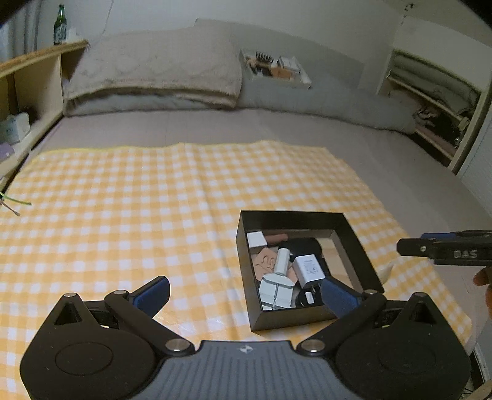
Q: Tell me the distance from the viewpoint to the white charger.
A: Approx. 32.5 cm.
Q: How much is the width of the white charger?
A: Approx. 4.0 cm.
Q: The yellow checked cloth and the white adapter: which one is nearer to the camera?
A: The white adapter.
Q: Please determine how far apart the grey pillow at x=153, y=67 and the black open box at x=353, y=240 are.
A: Approx. 83.9 cm.
